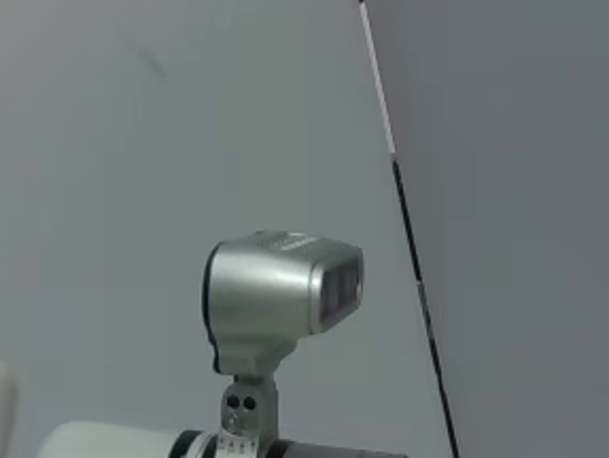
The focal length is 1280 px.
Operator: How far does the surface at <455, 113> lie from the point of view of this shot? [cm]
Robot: Looks like 89.0 cm.
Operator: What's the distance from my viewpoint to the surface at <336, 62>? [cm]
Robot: 95.9 cm from the camera.
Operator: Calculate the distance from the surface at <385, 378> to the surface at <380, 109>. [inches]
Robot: About 8.0 in, straight-line.
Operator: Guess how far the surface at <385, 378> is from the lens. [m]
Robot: It's 0.963 m away.
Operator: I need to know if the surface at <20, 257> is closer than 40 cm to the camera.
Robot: No.
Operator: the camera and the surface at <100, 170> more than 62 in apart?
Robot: No.
